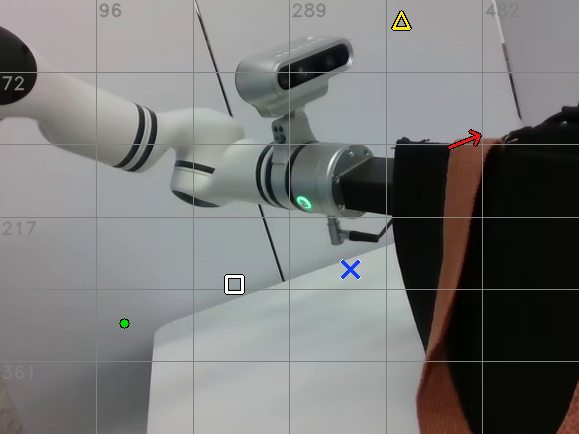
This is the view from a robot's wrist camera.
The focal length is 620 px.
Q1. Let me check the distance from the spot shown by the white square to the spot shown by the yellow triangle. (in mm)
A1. 436 mm.

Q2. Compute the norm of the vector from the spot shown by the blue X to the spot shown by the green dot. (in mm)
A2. 316 mm.

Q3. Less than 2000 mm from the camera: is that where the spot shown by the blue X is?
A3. Yep.

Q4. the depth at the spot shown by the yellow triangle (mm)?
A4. 864 mm.

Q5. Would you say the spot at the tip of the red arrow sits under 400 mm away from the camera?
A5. Nope.

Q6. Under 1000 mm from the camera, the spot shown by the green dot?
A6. Yep.

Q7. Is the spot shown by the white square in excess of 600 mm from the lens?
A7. Yep.

